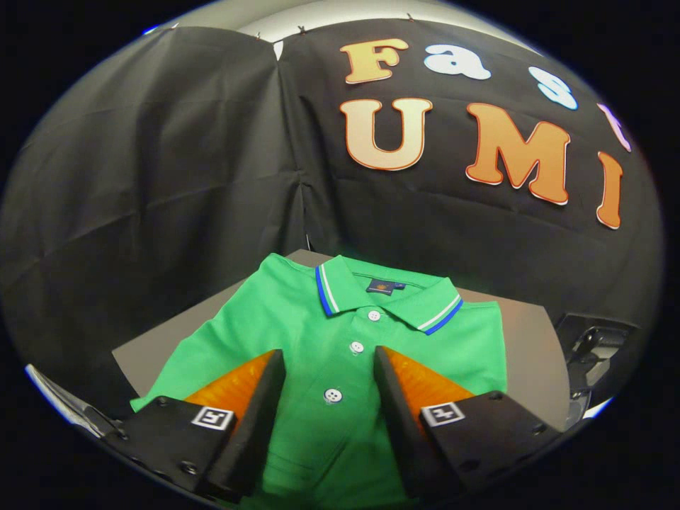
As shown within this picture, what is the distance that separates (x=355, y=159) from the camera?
33.54 inches

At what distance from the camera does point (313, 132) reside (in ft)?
2.917

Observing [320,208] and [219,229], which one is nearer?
[219,229]

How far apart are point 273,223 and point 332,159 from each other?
40.5 cm

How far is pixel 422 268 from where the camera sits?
88.8cm

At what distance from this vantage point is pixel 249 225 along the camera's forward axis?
2.850 feet

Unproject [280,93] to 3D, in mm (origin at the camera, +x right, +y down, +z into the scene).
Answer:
(-247, -828, 765)

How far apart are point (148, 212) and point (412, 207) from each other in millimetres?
901

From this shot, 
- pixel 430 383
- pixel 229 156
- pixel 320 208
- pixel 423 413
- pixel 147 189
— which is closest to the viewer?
pixel 423 413

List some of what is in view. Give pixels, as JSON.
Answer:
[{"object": "green polo shirt", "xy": [295, 333]}, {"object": "grey table", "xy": [525, 354]}]

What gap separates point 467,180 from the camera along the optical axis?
2.166 ft

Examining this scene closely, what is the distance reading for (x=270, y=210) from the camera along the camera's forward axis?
933 millimetres

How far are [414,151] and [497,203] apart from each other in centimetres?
35.2

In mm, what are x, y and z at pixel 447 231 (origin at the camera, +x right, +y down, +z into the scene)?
(388, -101, 774)

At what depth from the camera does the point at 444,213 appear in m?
0.754

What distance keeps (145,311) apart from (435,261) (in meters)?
1.080

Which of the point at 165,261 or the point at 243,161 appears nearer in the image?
the point at 165,261

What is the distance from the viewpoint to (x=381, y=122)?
0.725 metres
